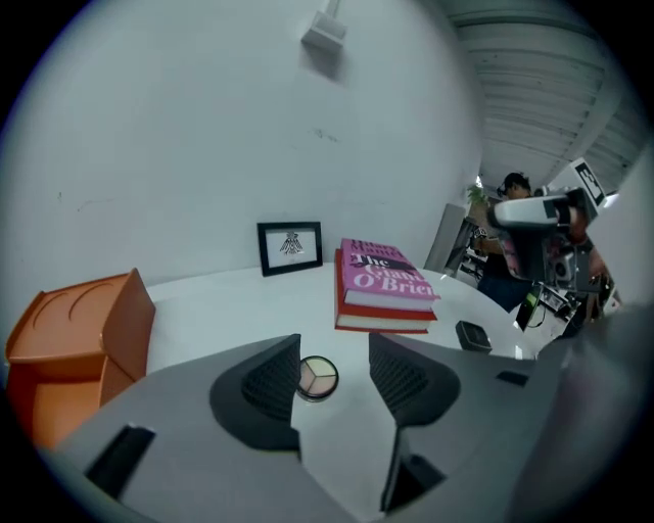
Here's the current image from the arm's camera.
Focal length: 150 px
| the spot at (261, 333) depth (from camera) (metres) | 0.20 |
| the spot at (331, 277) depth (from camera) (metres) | 0.36 |
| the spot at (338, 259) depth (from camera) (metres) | 0.38 |
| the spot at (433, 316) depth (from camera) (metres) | 0.23 |
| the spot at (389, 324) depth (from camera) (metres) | 0.23 |
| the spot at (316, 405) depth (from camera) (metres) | 0.13 |
